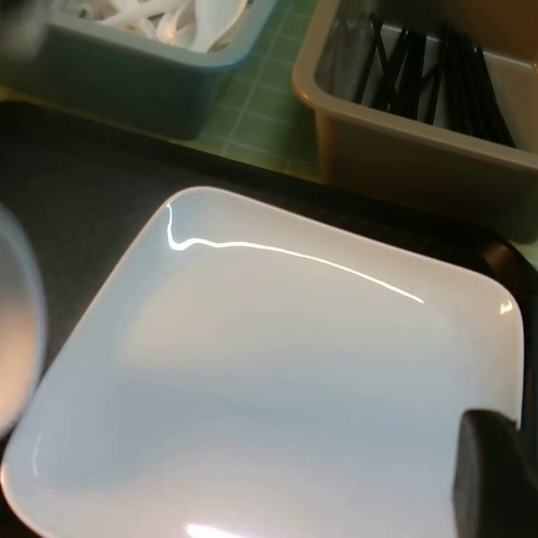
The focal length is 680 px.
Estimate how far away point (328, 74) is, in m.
0.471
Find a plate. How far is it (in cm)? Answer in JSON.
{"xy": [285, 352], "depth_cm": 39.2}
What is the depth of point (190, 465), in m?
0.341
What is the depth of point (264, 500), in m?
0.335
